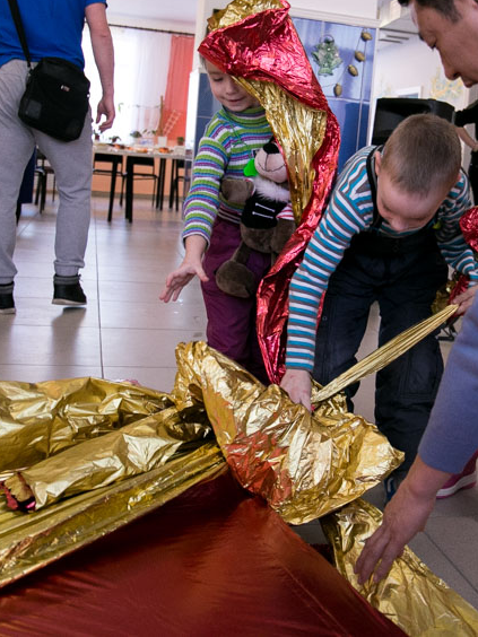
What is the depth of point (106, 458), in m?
1.215
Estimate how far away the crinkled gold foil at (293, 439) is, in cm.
126.0
